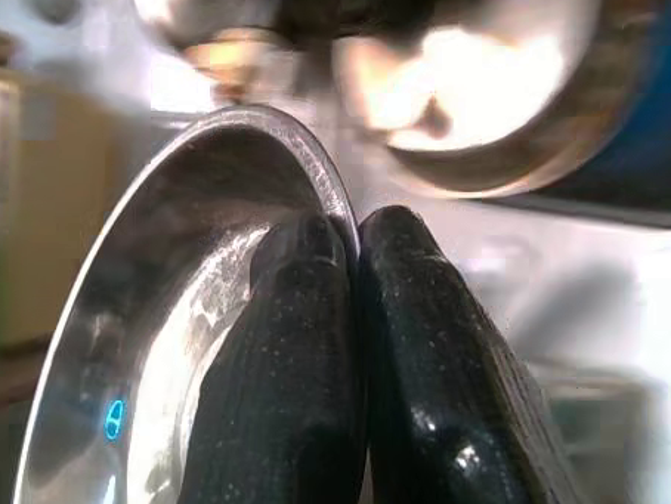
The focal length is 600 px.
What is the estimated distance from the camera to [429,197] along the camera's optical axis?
559 mm

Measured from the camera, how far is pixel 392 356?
0.215ft

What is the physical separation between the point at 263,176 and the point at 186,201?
0.107 feet

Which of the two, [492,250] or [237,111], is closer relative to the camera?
[237,111]

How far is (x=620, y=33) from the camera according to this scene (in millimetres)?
414

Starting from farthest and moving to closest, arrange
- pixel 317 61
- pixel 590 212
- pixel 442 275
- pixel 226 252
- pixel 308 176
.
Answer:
pixel 317 61 > pixel 590 212 > pixel 226 252 > pixel 308 176 > pixel 442 275

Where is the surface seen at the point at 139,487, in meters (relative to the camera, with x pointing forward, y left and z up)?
(0.192, 0.063, -0.075)

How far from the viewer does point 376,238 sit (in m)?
0.089

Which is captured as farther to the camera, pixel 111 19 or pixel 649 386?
pixel 111 19

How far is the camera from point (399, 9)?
1.554 ft

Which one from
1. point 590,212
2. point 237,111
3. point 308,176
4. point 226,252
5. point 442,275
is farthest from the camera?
point 590,212

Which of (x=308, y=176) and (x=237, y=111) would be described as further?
(x=237, y=111)

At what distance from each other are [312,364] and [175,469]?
14.6 cm

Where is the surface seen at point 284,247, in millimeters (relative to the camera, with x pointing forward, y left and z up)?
(86, 7, 1)

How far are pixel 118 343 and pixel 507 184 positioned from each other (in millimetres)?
369

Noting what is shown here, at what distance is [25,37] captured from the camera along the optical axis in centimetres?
75.9

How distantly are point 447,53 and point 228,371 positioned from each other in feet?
1.465

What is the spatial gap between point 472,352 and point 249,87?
38.4cm

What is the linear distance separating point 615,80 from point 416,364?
428mm

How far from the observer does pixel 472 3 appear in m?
0.446

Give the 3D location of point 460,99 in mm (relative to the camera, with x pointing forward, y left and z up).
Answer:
(462, -96, 118)

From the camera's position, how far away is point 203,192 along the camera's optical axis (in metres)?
0.176

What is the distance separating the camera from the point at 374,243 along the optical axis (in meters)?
0.087
